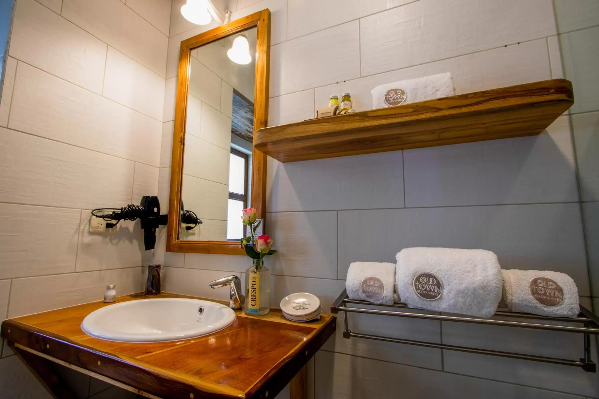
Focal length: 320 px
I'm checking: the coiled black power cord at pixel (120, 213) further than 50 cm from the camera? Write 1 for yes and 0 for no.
1
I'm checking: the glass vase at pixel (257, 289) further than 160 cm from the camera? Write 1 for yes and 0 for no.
0
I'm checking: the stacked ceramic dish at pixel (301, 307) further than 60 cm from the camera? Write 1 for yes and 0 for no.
1
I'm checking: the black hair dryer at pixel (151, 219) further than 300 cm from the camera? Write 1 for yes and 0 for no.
0
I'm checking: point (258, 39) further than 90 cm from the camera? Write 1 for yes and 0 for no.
1
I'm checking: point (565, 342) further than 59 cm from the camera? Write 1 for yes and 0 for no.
1
